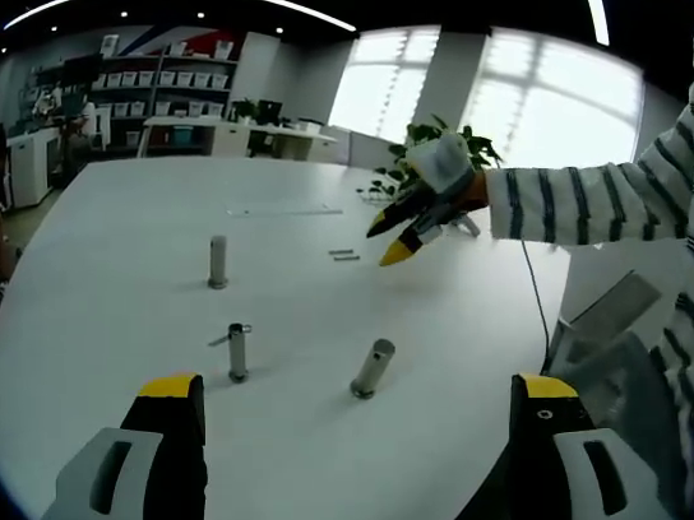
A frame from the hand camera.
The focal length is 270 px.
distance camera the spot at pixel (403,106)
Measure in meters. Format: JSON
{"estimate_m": 2.981}
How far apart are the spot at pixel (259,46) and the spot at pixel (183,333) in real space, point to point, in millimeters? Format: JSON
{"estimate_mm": 5750}
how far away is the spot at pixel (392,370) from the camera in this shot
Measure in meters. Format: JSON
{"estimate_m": 0.277}
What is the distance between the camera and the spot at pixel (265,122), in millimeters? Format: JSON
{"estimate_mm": 3222}
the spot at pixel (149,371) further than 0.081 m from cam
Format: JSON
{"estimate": true}
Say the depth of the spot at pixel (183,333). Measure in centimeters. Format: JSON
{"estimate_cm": 23.7}
